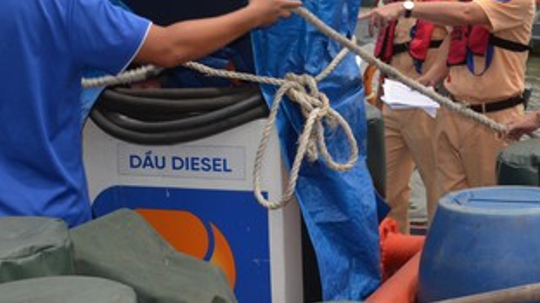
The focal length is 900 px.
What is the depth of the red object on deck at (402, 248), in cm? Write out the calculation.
Edge pixels: (388, 218), (387, 279)
True size ≈ 22.8 cm
Size in the image = sqrt((388 - 387)^2 + (279 - 218)^2) = 61 px
Depth = focal length * true size / size in the image = 900 * 22.8 / 61 = 336.4 cm
